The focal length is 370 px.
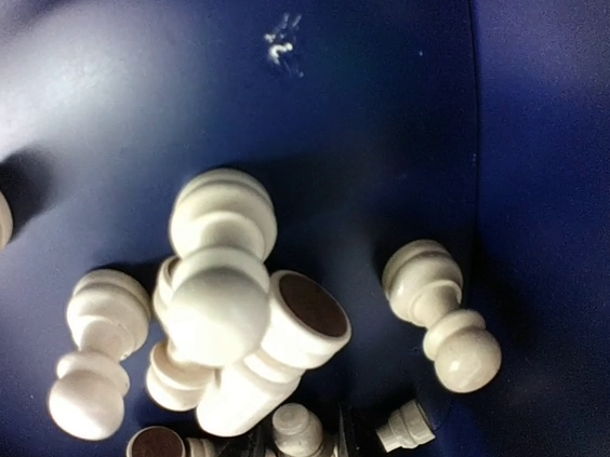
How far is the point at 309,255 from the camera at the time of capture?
0.223ft

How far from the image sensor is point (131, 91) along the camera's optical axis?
4.9 cm

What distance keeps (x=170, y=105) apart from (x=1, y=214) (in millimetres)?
36

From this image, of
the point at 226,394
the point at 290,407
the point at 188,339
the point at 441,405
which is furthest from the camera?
the point at 441,405

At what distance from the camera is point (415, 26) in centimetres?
5.2

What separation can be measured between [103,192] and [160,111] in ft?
0.055

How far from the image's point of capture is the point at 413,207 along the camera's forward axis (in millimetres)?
67

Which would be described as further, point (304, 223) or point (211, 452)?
point (211, 452)

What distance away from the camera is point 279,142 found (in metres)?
0.057

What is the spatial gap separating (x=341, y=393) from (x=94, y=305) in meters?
0.066

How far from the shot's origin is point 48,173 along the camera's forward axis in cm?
5.1

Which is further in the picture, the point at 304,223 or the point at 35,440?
the point at 35,440

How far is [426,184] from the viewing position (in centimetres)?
6.5

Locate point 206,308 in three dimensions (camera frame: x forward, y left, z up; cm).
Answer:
(3.4, 1.0, -0.8)

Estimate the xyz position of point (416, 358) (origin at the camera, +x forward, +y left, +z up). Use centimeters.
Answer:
(9.2, -3.0, -3.4)

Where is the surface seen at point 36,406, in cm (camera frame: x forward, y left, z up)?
(7.8, 7.6, -5.0)

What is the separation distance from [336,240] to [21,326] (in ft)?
0.237

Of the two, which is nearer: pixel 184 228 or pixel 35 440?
pixel 184 228

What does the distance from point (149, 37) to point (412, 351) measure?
0.089 meters

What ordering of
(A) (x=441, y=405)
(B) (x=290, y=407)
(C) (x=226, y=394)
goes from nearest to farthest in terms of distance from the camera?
(C) (x=226, y=394), (B) (x=290, y=407), (A) (x=441, y=405)

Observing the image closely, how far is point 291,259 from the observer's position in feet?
0.222

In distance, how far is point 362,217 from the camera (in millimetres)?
66
